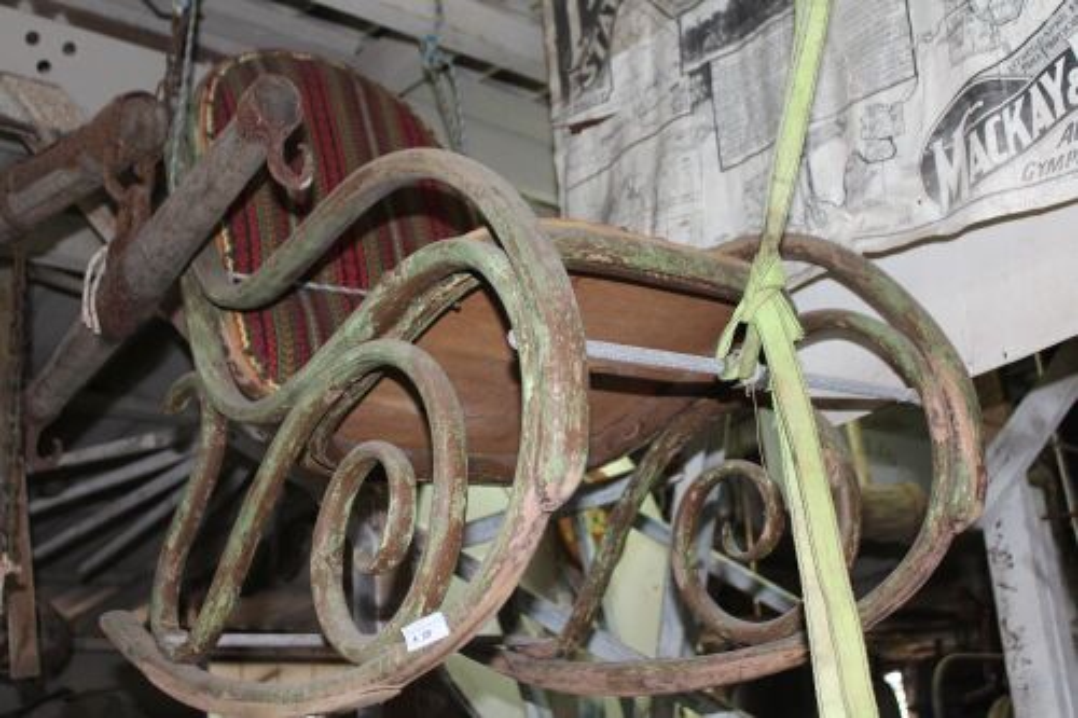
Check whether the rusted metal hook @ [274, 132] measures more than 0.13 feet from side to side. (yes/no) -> yes
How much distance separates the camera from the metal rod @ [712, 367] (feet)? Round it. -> 6 feet
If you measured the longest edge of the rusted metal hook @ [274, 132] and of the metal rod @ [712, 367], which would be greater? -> the metal rod
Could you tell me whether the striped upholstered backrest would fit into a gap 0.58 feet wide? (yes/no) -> no
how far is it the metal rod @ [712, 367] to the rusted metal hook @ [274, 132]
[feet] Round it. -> 2 feet
